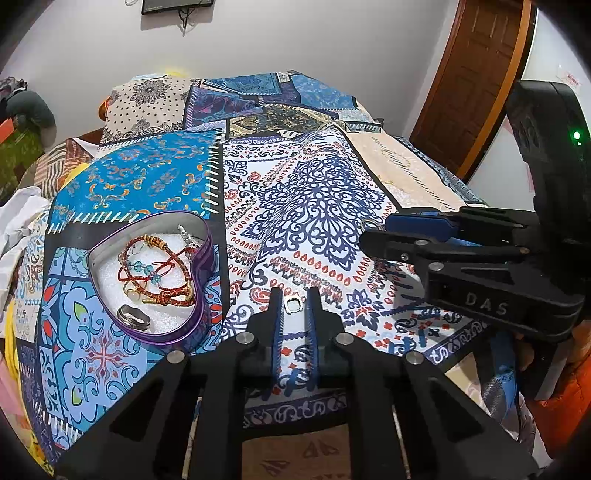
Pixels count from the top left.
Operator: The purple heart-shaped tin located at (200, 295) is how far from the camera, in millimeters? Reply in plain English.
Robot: Depth: 120 millimeters.
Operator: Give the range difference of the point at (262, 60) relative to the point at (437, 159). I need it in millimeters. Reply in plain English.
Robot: My estimate is -547 millimeters.
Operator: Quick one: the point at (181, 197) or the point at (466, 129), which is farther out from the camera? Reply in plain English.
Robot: The point at (466, 129) is the farther one.
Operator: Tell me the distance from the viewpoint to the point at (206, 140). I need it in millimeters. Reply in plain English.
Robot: Maybe 325 millimeters.
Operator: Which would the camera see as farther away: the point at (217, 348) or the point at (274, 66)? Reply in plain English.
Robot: I think the point at (274, 66).
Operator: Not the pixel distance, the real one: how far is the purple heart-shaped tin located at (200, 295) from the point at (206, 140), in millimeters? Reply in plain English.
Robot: The distance is about 296 millimeters.
